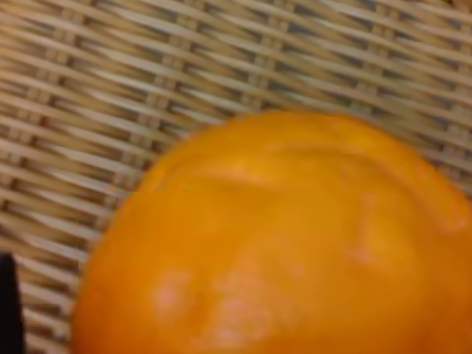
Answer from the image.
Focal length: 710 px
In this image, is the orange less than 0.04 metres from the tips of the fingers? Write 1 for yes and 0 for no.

1

